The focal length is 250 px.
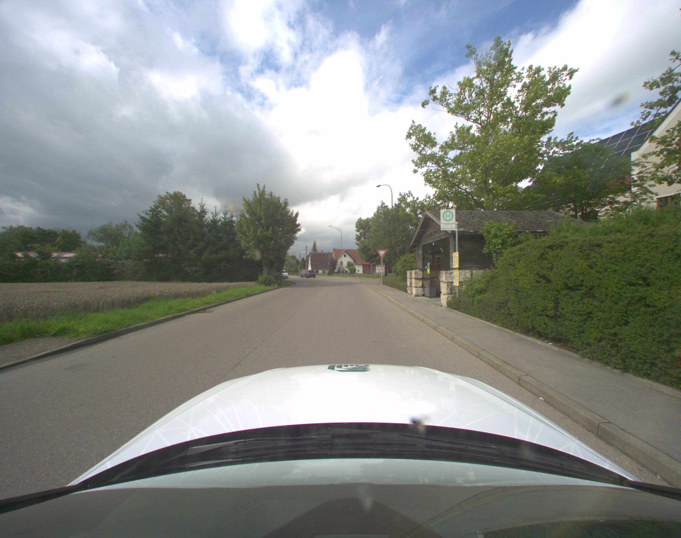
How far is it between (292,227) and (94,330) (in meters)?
20.4

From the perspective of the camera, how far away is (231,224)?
2792cm

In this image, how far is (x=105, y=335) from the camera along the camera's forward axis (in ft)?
20.2

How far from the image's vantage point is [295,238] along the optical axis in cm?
2605

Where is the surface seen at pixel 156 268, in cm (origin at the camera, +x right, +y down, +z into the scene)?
(-1928, 14, 2600)

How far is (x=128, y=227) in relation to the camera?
61.2m

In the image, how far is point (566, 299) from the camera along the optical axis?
3.85 metres

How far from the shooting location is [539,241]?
4.47 meters

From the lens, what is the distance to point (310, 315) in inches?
338

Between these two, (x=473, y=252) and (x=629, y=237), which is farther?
(x=473, y=252)

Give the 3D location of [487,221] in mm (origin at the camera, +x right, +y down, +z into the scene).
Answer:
(5350, -1728, 9605)

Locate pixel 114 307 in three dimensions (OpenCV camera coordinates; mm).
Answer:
(-7602, 1293, 8379)

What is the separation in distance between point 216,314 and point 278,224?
52.1ft

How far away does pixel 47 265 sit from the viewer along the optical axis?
81.1 ft

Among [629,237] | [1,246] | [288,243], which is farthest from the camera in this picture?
[1,246]

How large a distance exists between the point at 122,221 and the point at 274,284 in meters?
61.4

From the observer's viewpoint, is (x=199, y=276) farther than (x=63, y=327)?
Yes

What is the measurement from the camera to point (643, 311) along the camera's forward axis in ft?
9.45

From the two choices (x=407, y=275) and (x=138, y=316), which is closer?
(x=138, y=316)

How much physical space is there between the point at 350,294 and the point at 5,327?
12.7 metres

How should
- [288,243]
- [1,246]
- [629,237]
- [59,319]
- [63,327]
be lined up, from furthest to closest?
[1,246] → [288,243] → [59,319] → [63,327] → [629,237]

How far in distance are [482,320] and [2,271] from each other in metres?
39.7

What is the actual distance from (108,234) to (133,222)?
146 feet
